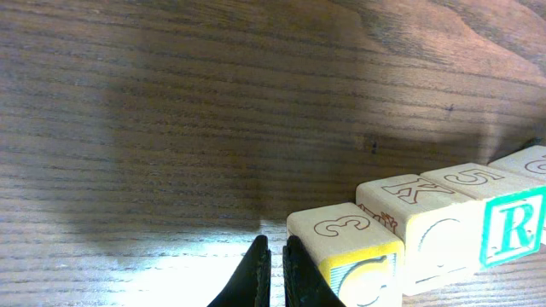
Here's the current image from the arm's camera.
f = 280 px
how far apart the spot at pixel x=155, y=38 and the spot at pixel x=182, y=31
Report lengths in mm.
8 mm
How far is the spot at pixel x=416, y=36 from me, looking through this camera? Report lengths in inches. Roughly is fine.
4 in
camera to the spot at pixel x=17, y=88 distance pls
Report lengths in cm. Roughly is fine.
8 cm
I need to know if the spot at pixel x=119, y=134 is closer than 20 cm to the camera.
yes
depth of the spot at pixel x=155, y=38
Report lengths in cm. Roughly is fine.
8 cm
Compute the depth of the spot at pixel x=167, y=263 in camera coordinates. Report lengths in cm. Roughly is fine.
10 cm
